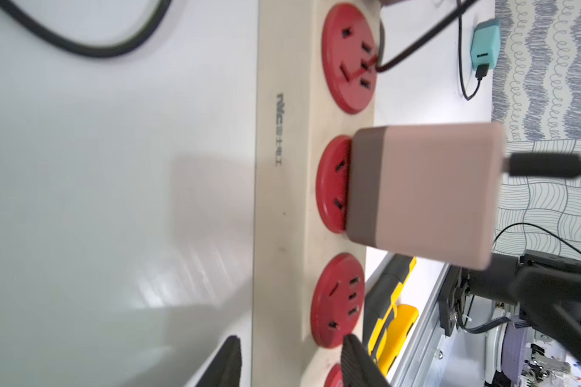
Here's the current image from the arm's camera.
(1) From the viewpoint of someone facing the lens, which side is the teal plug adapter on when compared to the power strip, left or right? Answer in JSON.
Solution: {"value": "left"}
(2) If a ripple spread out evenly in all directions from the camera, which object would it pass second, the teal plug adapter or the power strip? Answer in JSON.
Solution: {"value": "the teal plug adapter"}
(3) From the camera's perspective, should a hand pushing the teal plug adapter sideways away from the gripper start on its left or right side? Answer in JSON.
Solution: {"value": "left"}
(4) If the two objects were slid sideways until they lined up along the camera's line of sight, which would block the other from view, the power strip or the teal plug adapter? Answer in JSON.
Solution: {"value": "the power strip"}
